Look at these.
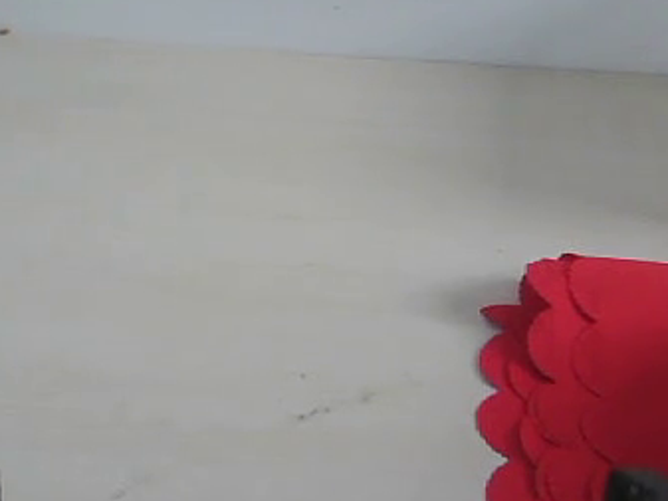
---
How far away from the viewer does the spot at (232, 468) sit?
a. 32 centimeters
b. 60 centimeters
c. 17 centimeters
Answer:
a
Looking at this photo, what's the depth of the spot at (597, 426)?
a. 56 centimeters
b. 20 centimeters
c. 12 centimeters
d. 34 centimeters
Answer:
d
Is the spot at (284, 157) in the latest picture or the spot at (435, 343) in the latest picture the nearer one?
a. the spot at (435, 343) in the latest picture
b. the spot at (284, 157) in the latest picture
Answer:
a
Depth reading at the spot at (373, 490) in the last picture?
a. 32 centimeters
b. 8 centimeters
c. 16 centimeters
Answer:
a
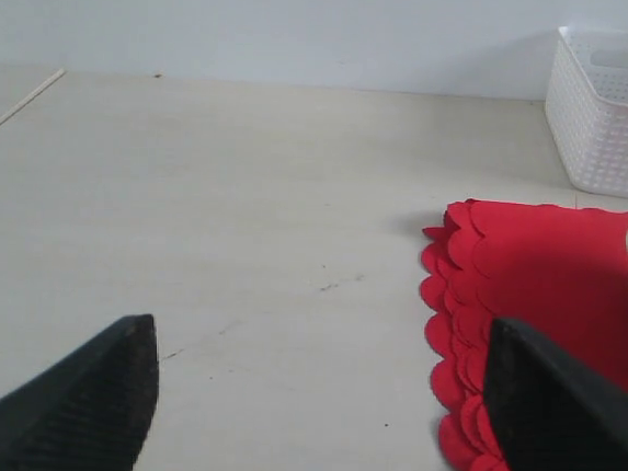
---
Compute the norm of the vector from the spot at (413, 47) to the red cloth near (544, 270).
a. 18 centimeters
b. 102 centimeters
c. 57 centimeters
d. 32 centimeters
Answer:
d
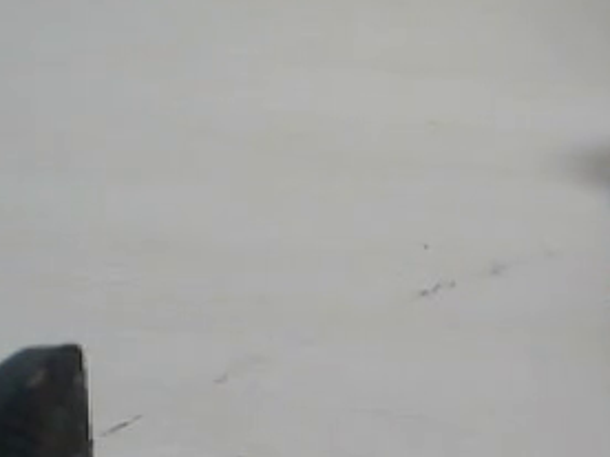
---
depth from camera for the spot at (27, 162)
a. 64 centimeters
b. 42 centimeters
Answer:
b
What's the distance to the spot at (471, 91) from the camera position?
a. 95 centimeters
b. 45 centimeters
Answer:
b
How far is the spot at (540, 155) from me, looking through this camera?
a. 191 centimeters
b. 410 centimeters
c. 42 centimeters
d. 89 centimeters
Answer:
c
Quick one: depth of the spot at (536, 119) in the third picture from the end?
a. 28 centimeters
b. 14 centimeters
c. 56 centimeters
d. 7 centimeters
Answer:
c
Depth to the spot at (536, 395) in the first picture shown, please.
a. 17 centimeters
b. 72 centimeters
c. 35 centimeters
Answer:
c
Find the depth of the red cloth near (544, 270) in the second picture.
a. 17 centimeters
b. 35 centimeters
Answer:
b
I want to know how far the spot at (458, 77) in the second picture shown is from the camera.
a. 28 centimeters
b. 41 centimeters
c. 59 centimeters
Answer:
c
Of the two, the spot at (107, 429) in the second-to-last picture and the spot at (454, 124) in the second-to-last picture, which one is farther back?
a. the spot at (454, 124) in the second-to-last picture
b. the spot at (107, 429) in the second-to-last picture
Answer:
a
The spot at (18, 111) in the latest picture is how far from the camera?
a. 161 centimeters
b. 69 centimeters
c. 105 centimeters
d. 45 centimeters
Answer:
d
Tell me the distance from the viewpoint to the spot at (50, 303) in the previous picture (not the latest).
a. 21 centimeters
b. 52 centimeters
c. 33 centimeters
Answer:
c
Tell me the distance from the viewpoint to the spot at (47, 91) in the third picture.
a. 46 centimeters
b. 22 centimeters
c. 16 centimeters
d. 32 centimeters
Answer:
a
